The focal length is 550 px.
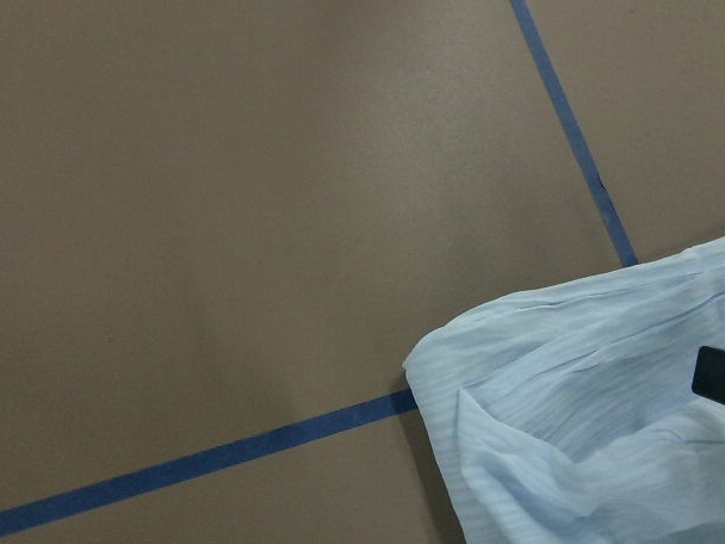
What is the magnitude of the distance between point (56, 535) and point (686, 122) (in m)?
0.39

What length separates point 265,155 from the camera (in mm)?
290

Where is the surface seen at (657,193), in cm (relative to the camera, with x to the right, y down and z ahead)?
(16.9, -4.5, 31.4)

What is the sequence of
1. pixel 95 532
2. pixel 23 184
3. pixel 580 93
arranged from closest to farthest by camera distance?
pixel 95 532 → pixel 23 184 → pixel 580 93

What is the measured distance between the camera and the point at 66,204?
0.27 metres

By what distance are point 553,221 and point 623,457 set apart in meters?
0.12

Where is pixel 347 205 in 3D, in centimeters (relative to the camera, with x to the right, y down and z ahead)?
(-0.8, -3.4, 28.8)

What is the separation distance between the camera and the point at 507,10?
0.34m

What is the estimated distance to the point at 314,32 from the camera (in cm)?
31.4

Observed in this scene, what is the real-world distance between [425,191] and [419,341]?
8.6cm

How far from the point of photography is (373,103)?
1.007 ft

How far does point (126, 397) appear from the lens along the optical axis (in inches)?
9.86

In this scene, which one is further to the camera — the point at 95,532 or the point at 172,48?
the point at 172,48

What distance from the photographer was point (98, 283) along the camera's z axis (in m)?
0.26

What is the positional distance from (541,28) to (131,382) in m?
0.30

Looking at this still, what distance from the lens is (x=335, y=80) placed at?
30.7 centimetres

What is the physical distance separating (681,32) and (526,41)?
10.7 cm

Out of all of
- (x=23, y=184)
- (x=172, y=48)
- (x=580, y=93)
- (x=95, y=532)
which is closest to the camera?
(x=95, y=532)

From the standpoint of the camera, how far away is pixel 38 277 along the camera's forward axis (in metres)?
0.26

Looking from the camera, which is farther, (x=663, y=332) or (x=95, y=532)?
(x=663, y=332)

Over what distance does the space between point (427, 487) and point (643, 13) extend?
316 millimetres

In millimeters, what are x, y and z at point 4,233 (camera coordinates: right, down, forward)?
(-169, -18, 263)

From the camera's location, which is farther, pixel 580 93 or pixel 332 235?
pixel 580 93
